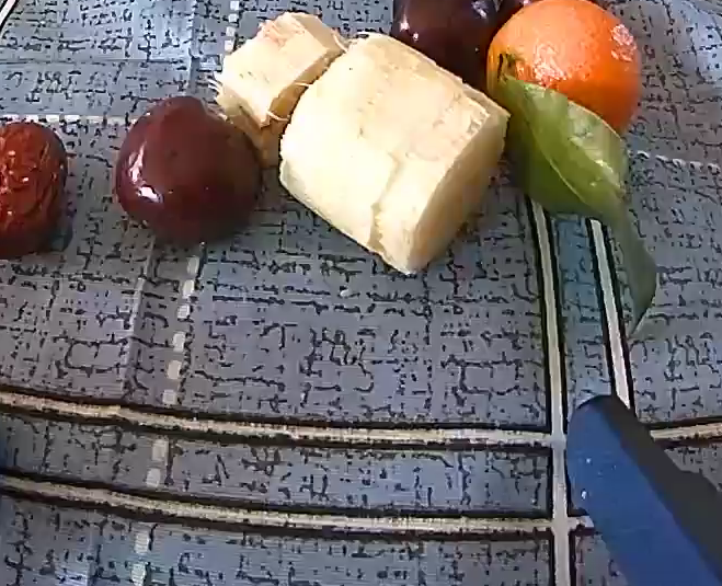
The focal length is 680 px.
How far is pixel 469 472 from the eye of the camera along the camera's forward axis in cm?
11.3

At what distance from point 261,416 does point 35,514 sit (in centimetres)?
4.3

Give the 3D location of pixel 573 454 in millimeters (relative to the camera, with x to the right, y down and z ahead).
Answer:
(37, 28, 111)

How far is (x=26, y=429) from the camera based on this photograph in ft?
0.353

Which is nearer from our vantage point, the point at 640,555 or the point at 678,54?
the point at 640,555

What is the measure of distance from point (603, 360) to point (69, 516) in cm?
10.1

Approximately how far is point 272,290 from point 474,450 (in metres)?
0.047

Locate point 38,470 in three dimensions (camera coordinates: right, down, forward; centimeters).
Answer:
(-5.5, 3.2, 10.5)

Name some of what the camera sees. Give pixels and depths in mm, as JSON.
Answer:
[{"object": "dark plum", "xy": [185, 171], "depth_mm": 118}, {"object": "wrinkled red date", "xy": [16, 188], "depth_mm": 116}]

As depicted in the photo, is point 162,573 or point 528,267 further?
point 528,267

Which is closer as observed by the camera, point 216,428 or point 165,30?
point 216,428

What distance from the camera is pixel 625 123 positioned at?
13.5 cm

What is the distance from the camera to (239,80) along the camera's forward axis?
124 millimetres

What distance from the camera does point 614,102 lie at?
0.426 ft

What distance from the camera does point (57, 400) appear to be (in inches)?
4.38

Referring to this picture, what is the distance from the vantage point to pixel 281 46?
0.124 meters

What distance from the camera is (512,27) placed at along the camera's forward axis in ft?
0.440

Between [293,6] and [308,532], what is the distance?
0.129 metres
